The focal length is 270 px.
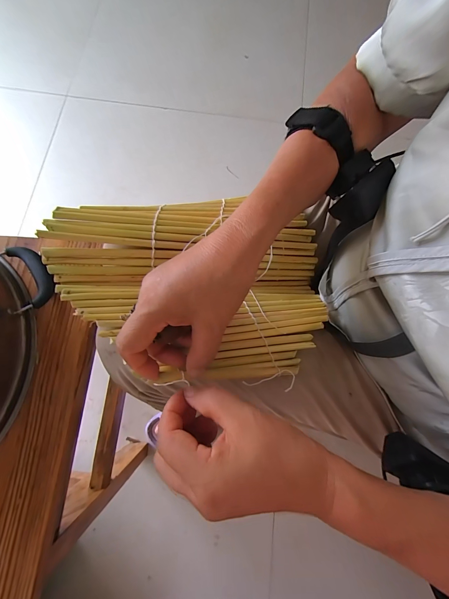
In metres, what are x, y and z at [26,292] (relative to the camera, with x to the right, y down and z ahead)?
(-0.238, -0.009, 0.322)

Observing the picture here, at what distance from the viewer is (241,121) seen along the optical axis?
93.2 centimetres

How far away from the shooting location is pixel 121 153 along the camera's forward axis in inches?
34.14

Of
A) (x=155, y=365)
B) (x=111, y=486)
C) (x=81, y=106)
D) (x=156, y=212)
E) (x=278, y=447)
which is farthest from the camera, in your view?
(x=81, y=106)

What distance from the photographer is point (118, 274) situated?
0.276 meters

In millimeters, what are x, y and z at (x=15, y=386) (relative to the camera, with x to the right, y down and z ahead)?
(-222, 92, 286)

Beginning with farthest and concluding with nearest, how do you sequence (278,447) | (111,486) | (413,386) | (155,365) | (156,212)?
(111,486), (156,212), (413,386), (155,365), (278,447)

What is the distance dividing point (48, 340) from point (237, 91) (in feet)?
4.470

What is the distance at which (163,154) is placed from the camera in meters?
0.875

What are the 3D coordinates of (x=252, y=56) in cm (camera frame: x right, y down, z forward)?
(12.4, -106.5, 117.8)

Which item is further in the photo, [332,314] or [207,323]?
[332,314]

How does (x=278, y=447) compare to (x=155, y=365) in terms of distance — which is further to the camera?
(x=155, y=365)

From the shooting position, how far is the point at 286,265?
0.313m

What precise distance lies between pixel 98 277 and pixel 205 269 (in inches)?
5.78

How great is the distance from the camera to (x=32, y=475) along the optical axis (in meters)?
0.272

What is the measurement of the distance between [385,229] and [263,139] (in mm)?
839

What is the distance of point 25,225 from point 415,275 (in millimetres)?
993

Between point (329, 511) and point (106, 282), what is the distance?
261mm

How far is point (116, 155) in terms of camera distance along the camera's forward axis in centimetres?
86.3

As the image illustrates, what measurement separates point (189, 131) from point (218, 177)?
0.626 feet

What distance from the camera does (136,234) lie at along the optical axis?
0.895 ft

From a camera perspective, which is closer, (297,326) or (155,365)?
(155,365)

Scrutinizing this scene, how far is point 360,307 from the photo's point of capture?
0.894 feet
